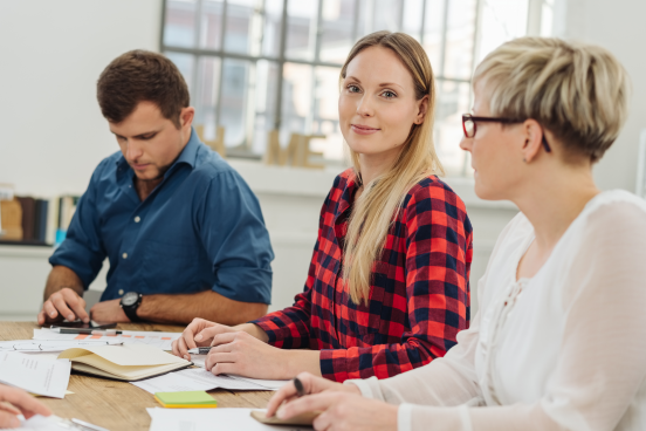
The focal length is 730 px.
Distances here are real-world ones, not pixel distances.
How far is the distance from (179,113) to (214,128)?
2.57m

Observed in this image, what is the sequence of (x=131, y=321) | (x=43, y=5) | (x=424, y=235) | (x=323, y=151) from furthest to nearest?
1. (x=323, y=151)
2. (x=43, y=5)
3. (x=131, y=321)
4. (x=424, y=235)

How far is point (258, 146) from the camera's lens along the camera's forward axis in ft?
15.7

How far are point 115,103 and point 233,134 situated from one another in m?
2.76

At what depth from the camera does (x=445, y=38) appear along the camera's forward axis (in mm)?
5179

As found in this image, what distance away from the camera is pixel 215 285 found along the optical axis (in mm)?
1994

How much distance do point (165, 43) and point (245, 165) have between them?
0.92 meters

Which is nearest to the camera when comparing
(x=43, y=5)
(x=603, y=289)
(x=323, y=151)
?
(x=603, y=289)

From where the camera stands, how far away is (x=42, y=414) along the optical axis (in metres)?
0.99

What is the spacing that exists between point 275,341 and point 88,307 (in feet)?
2.44

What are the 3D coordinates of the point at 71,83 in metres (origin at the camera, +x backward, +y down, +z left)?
(-4.08, -0.74, 1.42)

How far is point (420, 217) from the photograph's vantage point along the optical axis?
4.58 feet

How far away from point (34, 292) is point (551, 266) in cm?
334

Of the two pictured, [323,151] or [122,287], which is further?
[323,151]

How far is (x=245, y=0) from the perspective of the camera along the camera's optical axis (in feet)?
15.4

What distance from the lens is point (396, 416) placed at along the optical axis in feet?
3.21

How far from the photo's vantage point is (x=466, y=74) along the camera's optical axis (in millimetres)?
5240

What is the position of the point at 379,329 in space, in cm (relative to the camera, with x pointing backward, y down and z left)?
(-150, 23, -12)

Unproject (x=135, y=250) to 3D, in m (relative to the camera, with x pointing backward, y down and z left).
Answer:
(-2.13, 0.10, 0.55)

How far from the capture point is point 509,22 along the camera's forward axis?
530cm

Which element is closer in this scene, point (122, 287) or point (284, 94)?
point (122, 287)

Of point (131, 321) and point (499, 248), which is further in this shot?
point (131, 321)

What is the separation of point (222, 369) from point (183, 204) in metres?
0.89
